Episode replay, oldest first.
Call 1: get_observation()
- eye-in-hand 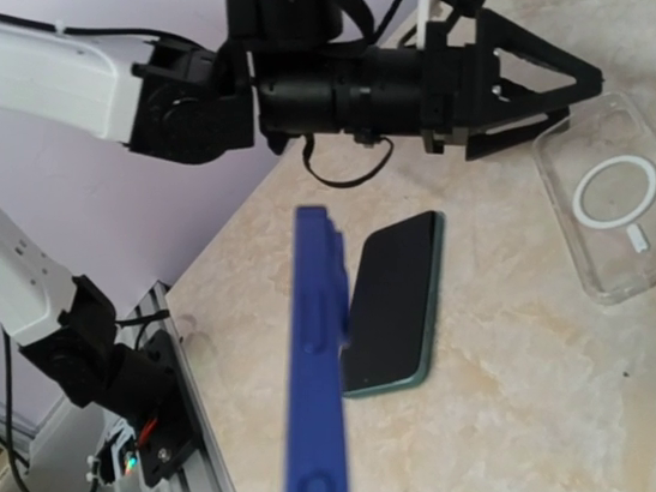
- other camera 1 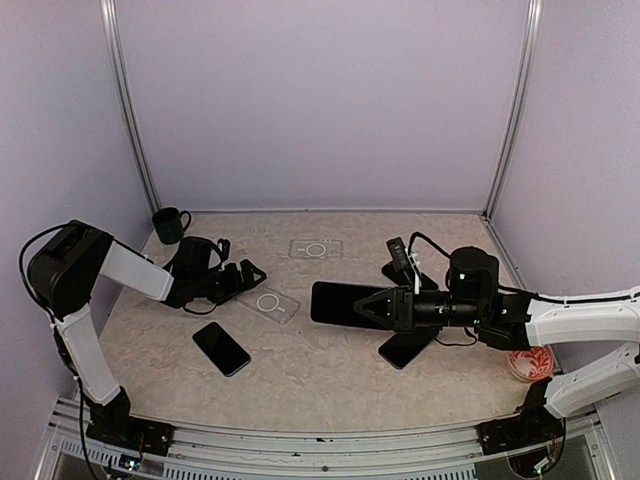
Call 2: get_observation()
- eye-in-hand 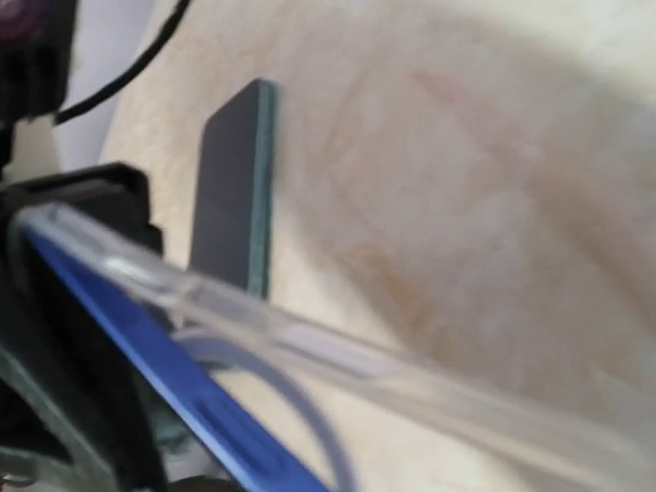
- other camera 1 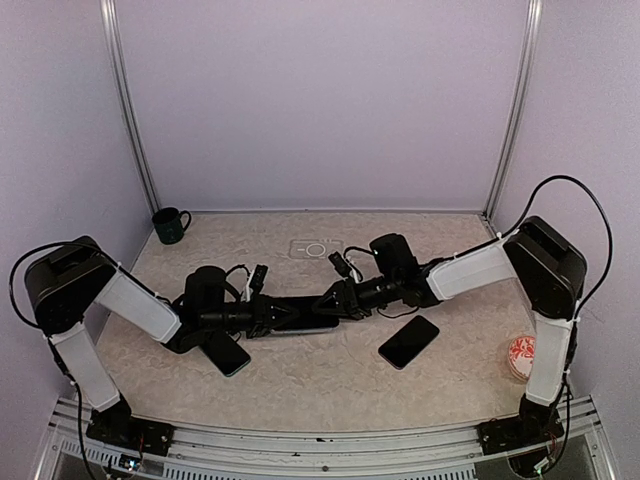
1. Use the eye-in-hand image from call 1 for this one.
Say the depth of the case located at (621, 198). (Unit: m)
0.350
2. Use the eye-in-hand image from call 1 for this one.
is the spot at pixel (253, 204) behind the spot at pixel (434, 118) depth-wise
Yes
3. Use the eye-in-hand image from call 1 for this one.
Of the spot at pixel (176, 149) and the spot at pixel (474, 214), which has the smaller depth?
spot at pixel (176, 149)
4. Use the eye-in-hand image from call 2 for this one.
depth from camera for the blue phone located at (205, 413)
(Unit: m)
0.091
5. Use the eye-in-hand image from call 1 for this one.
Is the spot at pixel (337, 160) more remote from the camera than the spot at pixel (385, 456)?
Yes
